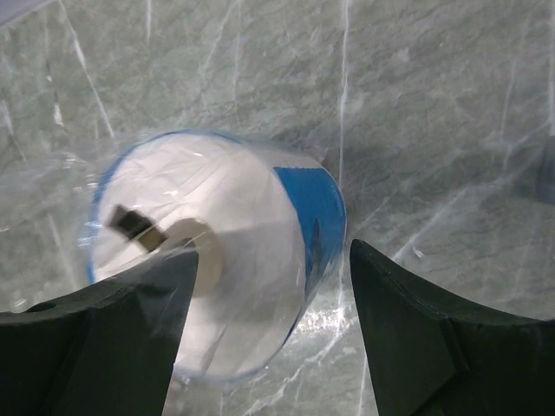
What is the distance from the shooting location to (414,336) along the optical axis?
7.3cm

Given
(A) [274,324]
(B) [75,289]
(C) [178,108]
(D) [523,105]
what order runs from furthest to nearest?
(B) [75,289], (C) [178,108], (D) [523,105], (A) [274,324]

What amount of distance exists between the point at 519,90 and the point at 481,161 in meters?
0.044

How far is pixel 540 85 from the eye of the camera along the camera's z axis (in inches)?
7.43

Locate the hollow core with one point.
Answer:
[209,260]

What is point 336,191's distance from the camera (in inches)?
8.33

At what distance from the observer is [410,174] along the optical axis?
21.4cm

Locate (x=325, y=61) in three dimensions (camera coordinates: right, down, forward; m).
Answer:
(0.027, -0.094, 0.221)

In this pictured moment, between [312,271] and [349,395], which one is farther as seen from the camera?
[349,395]

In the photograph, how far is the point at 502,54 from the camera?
0.192m

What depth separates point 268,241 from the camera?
130 mm

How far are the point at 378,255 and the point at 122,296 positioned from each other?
83 millimetres

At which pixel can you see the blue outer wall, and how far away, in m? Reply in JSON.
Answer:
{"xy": [329, 217], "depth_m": 0.177}

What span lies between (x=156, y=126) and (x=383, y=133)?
16.9cm

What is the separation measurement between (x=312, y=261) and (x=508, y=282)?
14.2 cm

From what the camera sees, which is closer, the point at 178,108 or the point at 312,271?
the point at 312,271

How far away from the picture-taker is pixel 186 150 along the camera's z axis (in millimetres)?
133

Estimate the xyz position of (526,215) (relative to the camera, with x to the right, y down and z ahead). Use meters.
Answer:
(0.143, 0.005, 0.198)

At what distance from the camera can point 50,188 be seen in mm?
300
